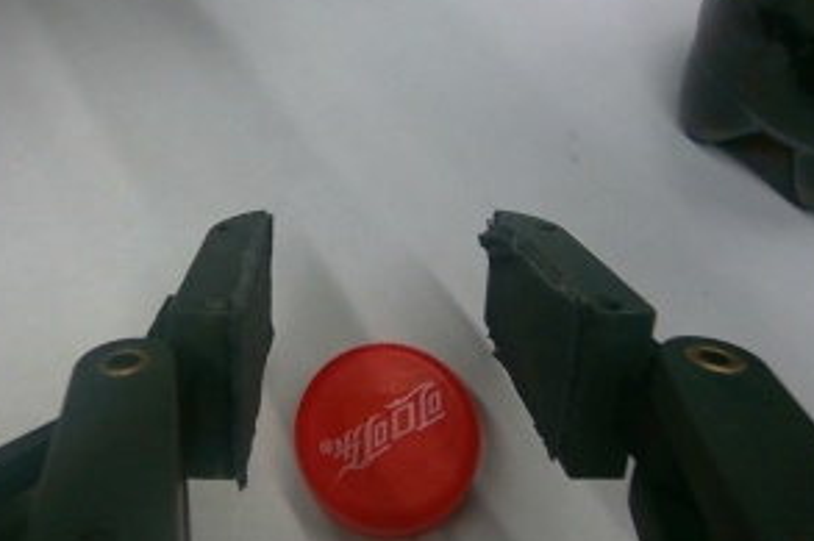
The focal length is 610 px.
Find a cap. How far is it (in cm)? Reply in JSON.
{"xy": [387, 439], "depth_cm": 9.3}
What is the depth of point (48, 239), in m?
0.130
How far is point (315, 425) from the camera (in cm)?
9.6
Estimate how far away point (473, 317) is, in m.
0.115
